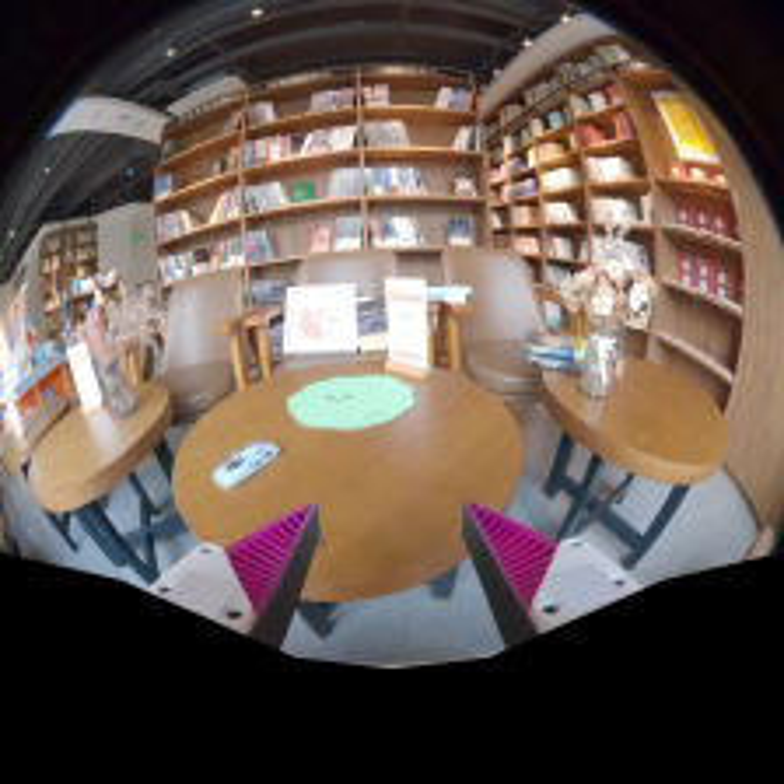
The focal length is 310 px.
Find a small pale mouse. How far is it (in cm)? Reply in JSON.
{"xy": [246, 460], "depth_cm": 40.4}
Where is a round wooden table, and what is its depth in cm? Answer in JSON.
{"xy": [386, 484], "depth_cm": 38.5}
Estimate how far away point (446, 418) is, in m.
0.53
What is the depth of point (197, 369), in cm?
112.7
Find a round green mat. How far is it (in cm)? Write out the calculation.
Pixel: (351, 404)
Opposite edges: (288, 402), (414, 402)
Apparent size = 414 − 288 = 126 px
Actual size ≈ 25.2 cm
Depth = focal length × actual size / apparent size = 310 × 25.2 / 126 = 62.0 cm
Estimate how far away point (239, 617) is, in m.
0.06
